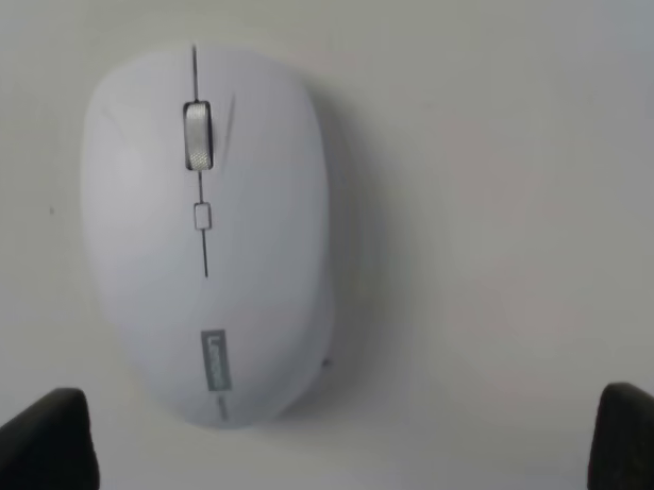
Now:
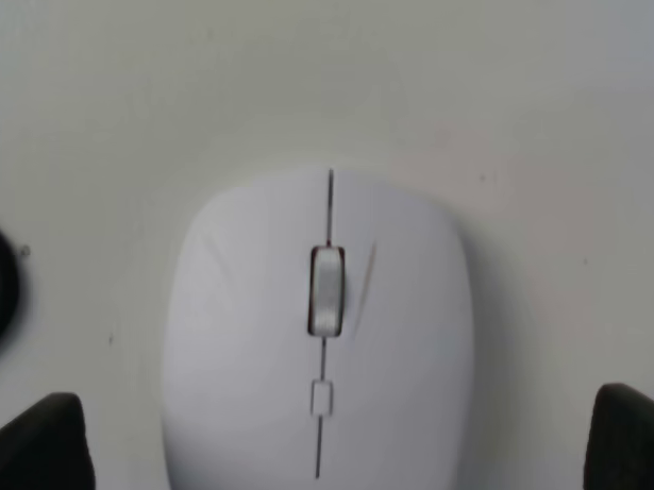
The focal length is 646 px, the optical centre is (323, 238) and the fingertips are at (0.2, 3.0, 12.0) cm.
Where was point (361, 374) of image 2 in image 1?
[231, 195]
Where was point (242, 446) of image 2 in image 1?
[147, 261]
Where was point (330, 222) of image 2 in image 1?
[196, 84]
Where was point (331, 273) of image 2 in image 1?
[199, 120]
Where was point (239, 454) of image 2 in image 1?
[146, 267]
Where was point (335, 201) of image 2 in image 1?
[199, 68]
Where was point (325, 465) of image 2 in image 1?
[212, 267]
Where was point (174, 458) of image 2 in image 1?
[101, 281]
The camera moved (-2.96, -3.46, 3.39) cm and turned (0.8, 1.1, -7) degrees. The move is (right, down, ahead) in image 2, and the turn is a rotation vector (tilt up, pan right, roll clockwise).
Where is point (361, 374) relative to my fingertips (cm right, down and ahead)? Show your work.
In image 1: (231, 195)
Lens distortion: small
Corrected for the turn = (231, 195) rotated by (-0.8, -1.1, 7) degrees = (224, 192)
Shift in y = 192 − 374 = -182 px
Pixels from centre = 192 − 238 = -46 px
Depth = (focal length × move down − pixels from centre × move ahead) / shift = (646 × (-3.46) − (-46) × 3.39) / (-182) = (-2235.16 − (-155.94)) / (-182) = -2079.22 / (-182) = 11.4 cm
Right of the camera = (x − centre x) × depth / focal length = (361 − 323) × 11.4 / 646 = 0.7 cm
Down from the camera = (y − centre y) × depth / focal length = (374 − 238) × 11.4 / 646 = 2.4 cm
Offset = (right, down, depth) − fingertips = (0.7, 2.4, 11.4) − (0.2, 3.0, 12.0) = (0.5, -0.6, -0.6) cm
Between the fingers? yes
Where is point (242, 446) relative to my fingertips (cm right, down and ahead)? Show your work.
In image 1: (147, 261)
Lens distortion: small
Corrected for the turn = (147, 261) rotated by (-0.8, -1.1, 7) degrees = (132, 248)
Shift in y = 248 − 446 = -198 px
Pixels from centre = 248 − 238 = 10 px
Depth = (focal length × move down − pixels from centre × move ahead) / shift = (646 × (-3.46) − 10 × 3.39) / (-198) = (-2235.16 − 33.9) / (-198) = -2269.06 / (-198) = 11.5 cm
Right of the camera = (x − centre x) × depth / focal length = (242 − 323) × 11.5 / 646 = -1.4 cm
Down from the camera = (y − centre y) × depth / focal length = (446 − 238) × 11.5 / 646 = 3.7 cm
Offset = (right, down, depth) − fingertips = (-1.4, 3.7, 11.5) − (0.2, 3.0, 12.0) = (-1.6, 0.7, -0.5) cm
Between the fingers? yes
